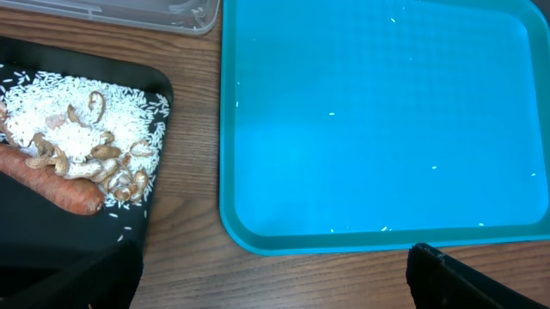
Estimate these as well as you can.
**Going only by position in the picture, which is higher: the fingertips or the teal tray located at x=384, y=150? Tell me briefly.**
The teal tray located at x=384, y=150 is higher in the picture.

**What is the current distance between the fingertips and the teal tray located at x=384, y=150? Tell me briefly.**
0.245 m, roughly.

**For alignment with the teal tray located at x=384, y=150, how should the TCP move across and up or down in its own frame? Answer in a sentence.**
Go 0.119 m right and 0.057 m down.

